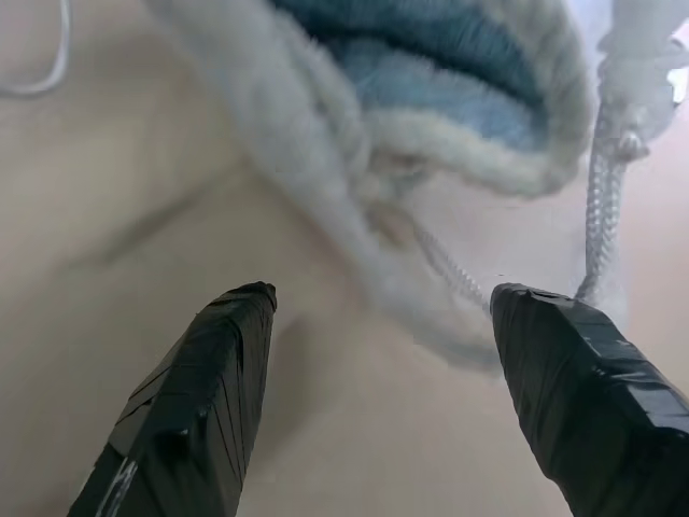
[INFO] camera range to the spot at (578,327): 3 inches
[INFO] the spot at (265,366) z-depth: 4 inches
[INFO] the spot at (510,335) depth value: 4 inches
[INFO] distance from camera to the spot at (673,409): 2 inches
[INFO] sensor-to-spot at (124,257) distance: 5 inches
